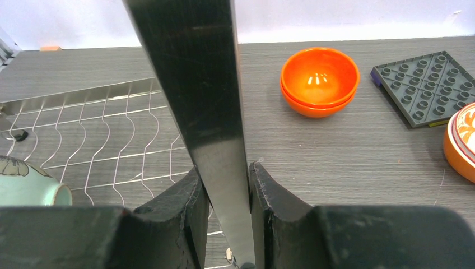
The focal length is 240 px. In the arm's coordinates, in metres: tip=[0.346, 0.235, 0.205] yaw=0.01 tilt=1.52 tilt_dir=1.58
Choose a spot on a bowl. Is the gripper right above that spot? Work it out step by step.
Bowl: pixel (320, 73)
Where the gripper would land: (251, 243)
Error right in the picture ≈ 0.128 m
Error up in the picture ≈ 0.242 m
Picture right, in the arm's axes = (cos(yaw), sin(yaw)) = (cos(0.01), sin(0.01)) = (1.000, 0.010)
Picture up, in the arm's axes = (-sin(yaw), cos(yaw)) = (-0.010, 1.000)
Move = error right × picture right + error up × picture up = 0.128 × (1.000, 0.010) + 0.242 × (-0.010, 1.000) = (0.126, 0.243) m
Target = tip + move = (0.346, 0.235) + (0.126, 0.243) = (0.472, 0.478) m
Distance to move = √(0.126² + 0.243²) = 0.274 m
Lined up (within 0.02 m)? 0.274 ≥ 0.02, so no
